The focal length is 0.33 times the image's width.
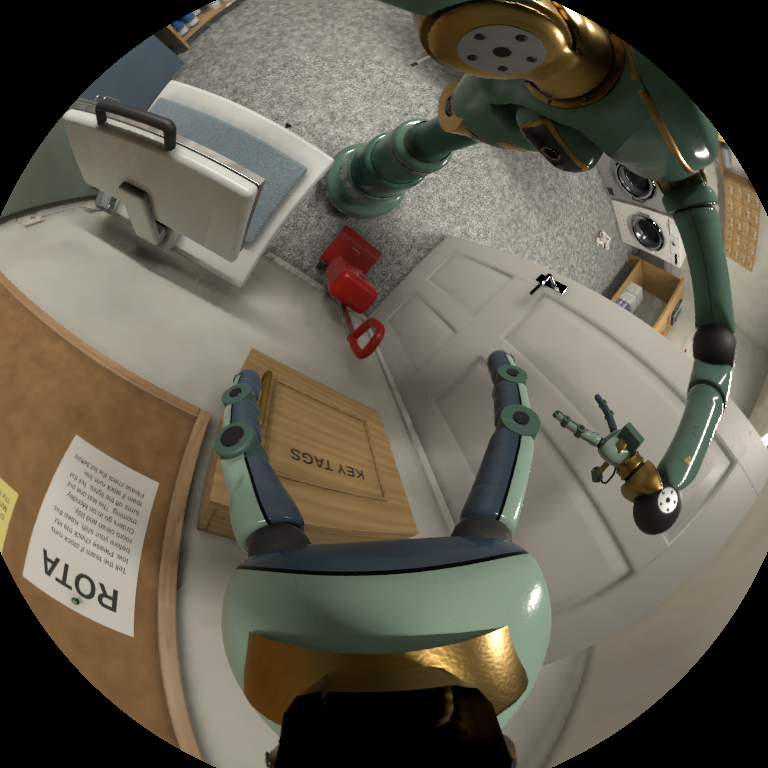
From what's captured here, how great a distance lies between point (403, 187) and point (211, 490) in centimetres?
95.5

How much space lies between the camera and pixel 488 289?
100.4cm

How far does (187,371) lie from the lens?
1.295ft

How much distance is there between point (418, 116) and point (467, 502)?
6.276 ft

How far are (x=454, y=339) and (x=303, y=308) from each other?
67.9 centimetres

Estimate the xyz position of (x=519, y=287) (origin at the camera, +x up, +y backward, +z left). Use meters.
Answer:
(0.391, -0.870, -0.549)

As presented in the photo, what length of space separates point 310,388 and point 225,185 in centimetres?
39.8

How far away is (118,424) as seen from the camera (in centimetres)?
21.3

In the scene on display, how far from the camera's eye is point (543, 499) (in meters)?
0.51

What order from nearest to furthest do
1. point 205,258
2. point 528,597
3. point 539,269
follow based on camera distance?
1. point 528,597
2. point 205,258
3. point 539,269

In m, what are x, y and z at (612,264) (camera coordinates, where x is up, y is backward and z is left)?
(1.420, -1.878, -2.715)

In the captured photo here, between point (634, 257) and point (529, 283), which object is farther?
point (634, 257)

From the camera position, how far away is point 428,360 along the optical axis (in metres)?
1.08

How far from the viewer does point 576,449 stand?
19.76 inches

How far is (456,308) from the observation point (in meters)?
1.10

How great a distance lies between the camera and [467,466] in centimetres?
73.2

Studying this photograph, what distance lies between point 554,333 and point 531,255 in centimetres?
153.4

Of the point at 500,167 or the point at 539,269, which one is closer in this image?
the point at 539,269

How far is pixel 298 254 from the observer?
137.8cm

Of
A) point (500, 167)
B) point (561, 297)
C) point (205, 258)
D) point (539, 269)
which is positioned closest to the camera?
point (205, 258)

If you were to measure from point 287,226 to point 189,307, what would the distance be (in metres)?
1.06

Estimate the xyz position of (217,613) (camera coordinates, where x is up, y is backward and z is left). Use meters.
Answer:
(-0.275, -0.164, 0.200)

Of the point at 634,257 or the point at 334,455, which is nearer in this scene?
the point at 334,455
